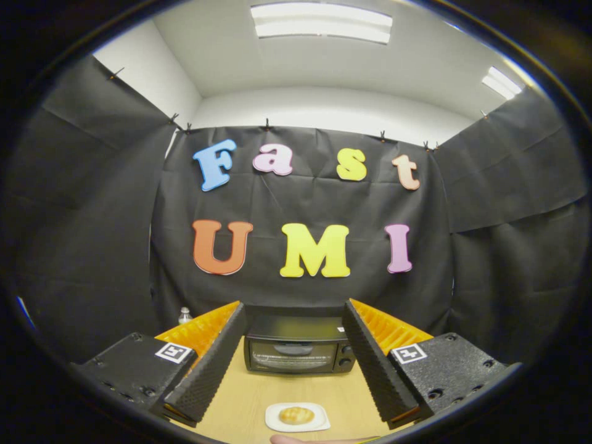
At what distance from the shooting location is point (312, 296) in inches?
35.03

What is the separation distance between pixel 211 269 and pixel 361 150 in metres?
1.229

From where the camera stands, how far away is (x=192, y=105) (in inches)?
67.46

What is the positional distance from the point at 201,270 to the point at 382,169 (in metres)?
1.267

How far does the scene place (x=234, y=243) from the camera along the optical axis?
94.4 centimetres

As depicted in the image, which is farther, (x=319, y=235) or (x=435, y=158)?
(x=435, y=158)

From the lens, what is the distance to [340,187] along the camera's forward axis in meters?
1.109

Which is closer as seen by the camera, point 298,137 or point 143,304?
point 143,304

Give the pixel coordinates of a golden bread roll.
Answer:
(296, 415)

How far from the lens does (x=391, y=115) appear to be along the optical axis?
167.0 cm

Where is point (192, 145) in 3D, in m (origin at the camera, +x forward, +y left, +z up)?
(1.083, 0.686, 0.584)

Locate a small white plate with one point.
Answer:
(319, 423)

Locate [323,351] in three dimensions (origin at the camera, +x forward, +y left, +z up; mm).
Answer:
(452, -79, -433)

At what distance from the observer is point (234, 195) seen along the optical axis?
1032 mm

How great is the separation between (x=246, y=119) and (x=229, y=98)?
61.3 centimetres

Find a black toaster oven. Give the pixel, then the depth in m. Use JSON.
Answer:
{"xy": [298, 345], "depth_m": 0.461}

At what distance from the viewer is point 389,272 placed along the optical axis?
94.3 cm

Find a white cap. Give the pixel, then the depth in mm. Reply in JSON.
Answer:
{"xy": [184, 316], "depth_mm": 555}

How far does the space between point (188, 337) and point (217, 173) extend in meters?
1.119

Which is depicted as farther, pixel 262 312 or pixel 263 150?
pixel 263 150

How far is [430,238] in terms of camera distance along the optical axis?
3.350 feet

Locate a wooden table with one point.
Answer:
(243, 394)
